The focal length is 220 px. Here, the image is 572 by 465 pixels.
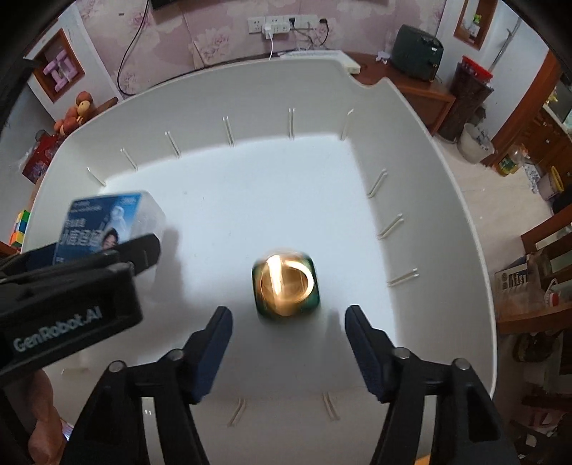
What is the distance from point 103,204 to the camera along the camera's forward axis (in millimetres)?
103

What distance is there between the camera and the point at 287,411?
0.371 ft

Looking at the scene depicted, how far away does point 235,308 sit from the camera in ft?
0.493

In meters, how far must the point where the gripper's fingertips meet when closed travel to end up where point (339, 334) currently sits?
0.041

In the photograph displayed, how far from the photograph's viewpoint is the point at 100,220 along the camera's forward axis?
100 millimetres

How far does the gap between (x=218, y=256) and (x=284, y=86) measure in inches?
5.81

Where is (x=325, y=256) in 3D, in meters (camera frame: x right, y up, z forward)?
(0.026, -0.003, 0.161)

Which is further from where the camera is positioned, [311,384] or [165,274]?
[165,274]

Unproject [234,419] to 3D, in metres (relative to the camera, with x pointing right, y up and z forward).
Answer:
(-0.033, -0.100, 0.102)

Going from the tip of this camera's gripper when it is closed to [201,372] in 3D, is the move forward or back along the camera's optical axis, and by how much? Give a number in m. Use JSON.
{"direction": "back", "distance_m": 0.059}

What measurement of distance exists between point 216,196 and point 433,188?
0.532 feet

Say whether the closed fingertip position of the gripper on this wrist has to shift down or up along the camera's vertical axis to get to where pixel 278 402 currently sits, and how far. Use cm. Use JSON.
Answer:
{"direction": "down", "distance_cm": 6.6}

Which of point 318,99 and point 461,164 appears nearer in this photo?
point 318,99

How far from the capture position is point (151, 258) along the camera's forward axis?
0.345 ft

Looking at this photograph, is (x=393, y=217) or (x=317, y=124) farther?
(x=317, y=124)

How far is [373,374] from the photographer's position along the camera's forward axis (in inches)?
2.88

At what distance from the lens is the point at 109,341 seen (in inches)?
5.44

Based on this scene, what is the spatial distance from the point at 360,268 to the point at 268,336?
0.082 meters

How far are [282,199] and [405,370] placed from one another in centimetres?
14.9

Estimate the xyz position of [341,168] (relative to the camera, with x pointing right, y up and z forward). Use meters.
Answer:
(0.047, 0.076, 0.184)

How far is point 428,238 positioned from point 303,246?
0.290 feet

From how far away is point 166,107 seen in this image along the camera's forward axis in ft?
0.451

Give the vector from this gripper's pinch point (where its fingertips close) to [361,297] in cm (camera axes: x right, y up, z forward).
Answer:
(5.1, 0.4, 2.1)

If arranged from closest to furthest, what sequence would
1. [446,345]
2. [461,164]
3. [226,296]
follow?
1. [446,345]
2. [226,296]
3. [461,164]

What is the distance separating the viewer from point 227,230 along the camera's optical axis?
169mm

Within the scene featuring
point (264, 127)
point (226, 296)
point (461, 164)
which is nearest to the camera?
point (226, 296)
